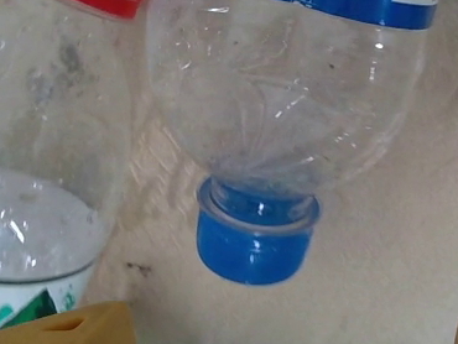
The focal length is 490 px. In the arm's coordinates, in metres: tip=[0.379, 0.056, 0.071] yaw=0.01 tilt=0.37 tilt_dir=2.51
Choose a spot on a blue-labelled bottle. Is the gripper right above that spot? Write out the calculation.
Blue-labelled bottle: pixel (289, 66)
Going straight down, the gripper lands at: (353, 216)
Offset right in the picture ≈ -0.004 m
Offset up in the picture ≈ 0.048 m
Picture right, in the arm's axes = (cos(yaw), sin(yaw)) = (cos(0.01), sin(0.01)) = (1.000, 0.010)
Picture up, in the arm's axes = (-sin(yaw), cos(yaw)) = (-0.010, 1.000)
Move = offset right × picture right + offset up × picture up = -0.004 × (1.000, 0.010) + 0.048 × (-0.010, 1.000) = (-0.004, 0.048) m
Goal = tip + move = (0.379, 0.056) + (-0.004, 0.048) = (0.375, 0.104) m
Distance to move = √((-0.004)² + 0.048²) = 0.048 m
Lined up (within 0.02 m)? 0.048 ≥ 0.02, so no
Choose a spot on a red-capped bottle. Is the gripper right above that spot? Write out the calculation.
Red-capped bottle: pixel (10, 152)
Going straight down, the gripper lands at: (353, 216)
Offset right in the picture ≈ -0.081 m
Offset up in the picture ≈ 0.025 m
Picture right, in the arm's axes = (cos(yaw), sin(yaw)) = (cos(0.01), sin(0.01)) = (1.000, 0.010)
Picture up, in the arm's axes = (-sin(yaw), cos(yaw)) = (-0.010, 1.000)
Move = offset right × picture right + offset up × picture up = -0.081 × (1.000, 0.010) + 0.025 × (-0.010, 1.000) = (-0.081, 0.024) m
Goal = tip + move = (0.379, 0.056) + (-0.081, 0.024) = (0.298, 0.080) m
Distance to move = √((-0.081)² + 0.024²) = 0.084 m
Lined up (within 0.02 m)? 0.084 ≥ 0.02, so no
